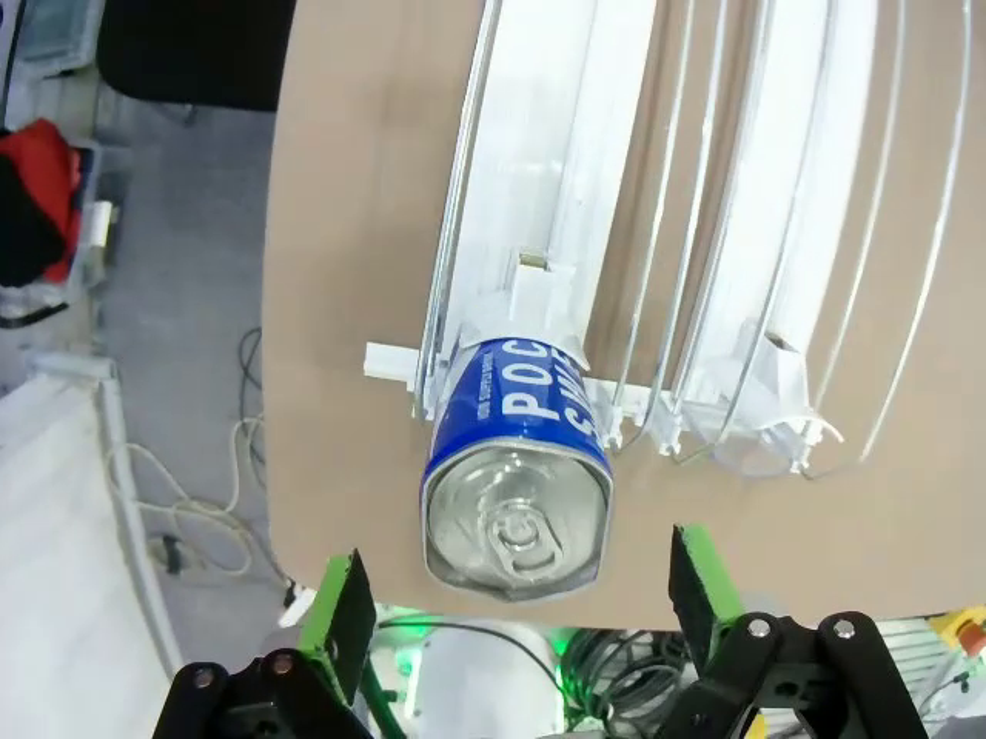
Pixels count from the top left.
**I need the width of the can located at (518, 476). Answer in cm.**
About 4.5cm.

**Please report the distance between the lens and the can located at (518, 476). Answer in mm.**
The camera is 131mm from the can located at (518, 476).

